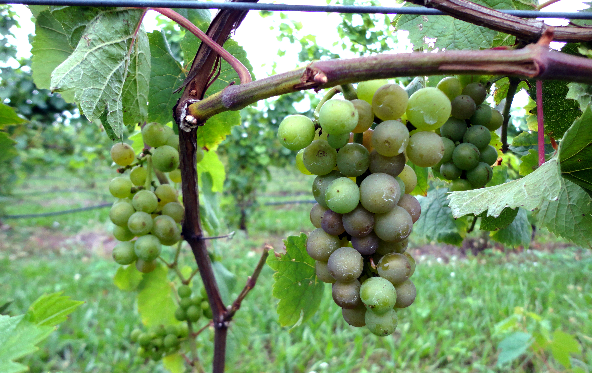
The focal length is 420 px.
Q: closer one? the small unripe grape cluster at pixel (159,340) / the green grape at pixel (428,108)
Answer in a sentence.
A: The green grape is closer to the camera.
Q: Looking at the green grape at pixel (428,108), how wide is it? Tell me briefly.
A: The green grape at pixel (428,108): about 1.6 cm.
